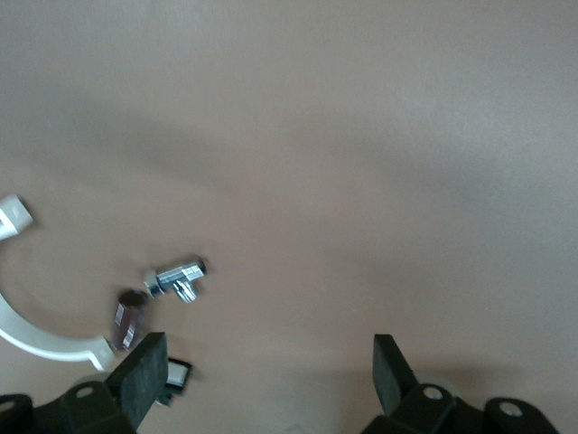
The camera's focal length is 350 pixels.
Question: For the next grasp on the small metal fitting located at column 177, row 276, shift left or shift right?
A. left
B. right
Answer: A.

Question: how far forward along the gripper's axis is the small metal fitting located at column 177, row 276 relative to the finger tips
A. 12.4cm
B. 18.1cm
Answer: B.

